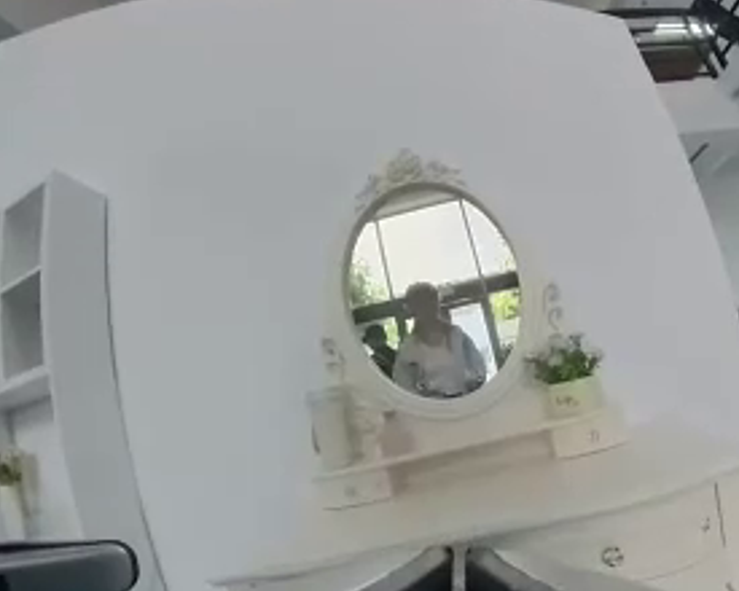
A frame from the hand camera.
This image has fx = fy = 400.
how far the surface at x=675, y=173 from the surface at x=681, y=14 approximately 341.0 cm
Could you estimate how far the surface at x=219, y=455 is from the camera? approximately 110.6 cm
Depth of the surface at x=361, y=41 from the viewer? approximately 126.9 cm
